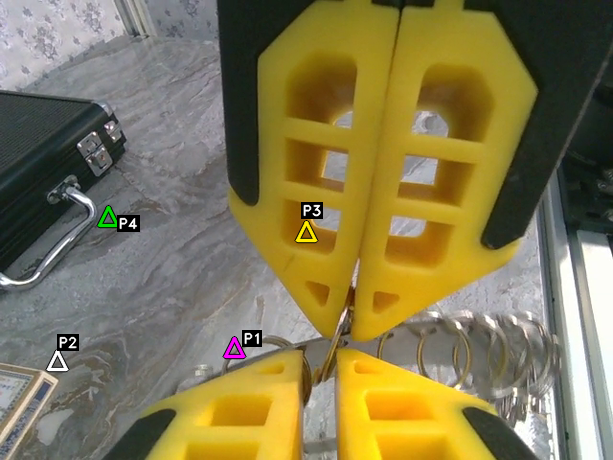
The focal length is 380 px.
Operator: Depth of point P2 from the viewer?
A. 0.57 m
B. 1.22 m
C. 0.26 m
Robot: C. 0.26 m
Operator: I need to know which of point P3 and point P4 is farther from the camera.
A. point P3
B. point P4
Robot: B. point P4
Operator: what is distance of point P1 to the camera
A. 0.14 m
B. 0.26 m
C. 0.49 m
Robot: B. 0.26 m
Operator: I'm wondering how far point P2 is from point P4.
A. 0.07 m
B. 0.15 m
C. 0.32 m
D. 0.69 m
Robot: B. 0.15 m
